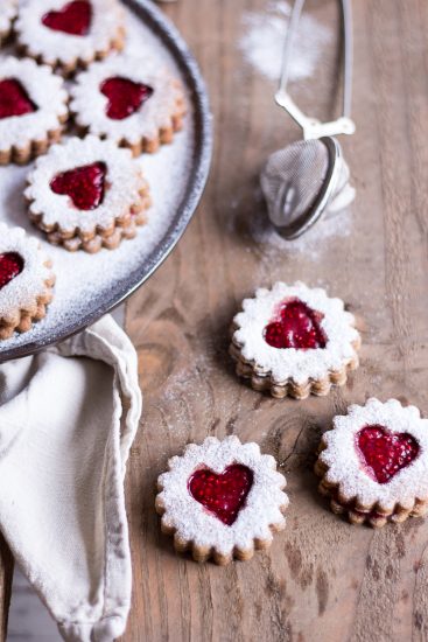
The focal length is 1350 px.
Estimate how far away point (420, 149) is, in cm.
69.3
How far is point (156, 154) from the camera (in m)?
0.656
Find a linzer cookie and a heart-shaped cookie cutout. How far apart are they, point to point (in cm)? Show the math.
Linzer cookie: pixel (222, 500), depth ≈ 55.6 cm
Heart-shaped cookie cutout: pixel (222, 490), depth ≈ 55.8 cm
Gap in the image plane ≈ 0.4 cm
Depth gap = 55.8 − 55.6 = 0.2 cm
Straight-line distance = √(gap in the image plane² + depth gap²) = √(0.4² + 0.2²) = 0.4 cm
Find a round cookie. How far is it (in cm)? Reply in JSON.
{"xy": [88, 194], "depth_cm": 61.8}
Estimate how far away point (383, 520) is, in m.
0.560
